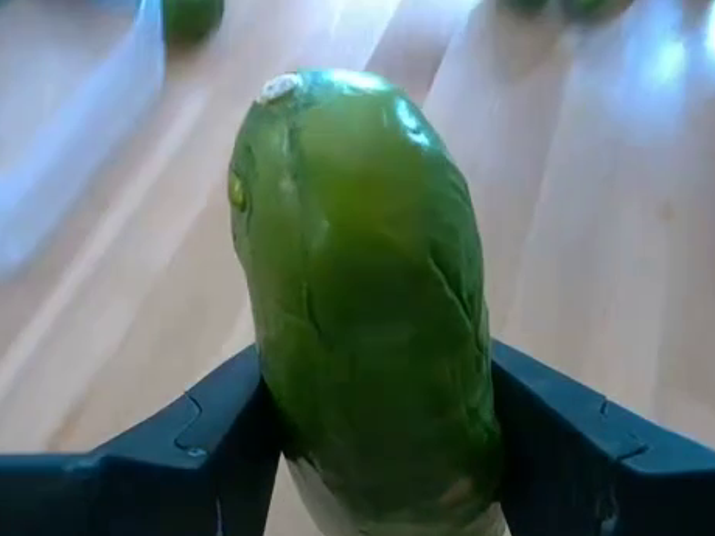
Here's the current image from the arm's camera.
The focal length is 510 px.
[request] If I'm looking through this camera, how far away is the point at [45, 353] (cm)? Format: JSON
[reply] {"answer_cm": 24.8}
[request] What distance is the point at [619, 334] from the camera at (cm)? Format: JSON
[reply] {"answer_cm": 31.1}
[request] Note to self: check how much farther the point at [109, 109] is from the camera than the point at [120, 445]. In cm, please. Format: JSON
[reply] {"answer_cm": 21.8}
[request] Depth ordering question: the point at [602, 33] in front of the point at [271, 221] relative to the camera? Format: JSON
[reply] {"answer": false}
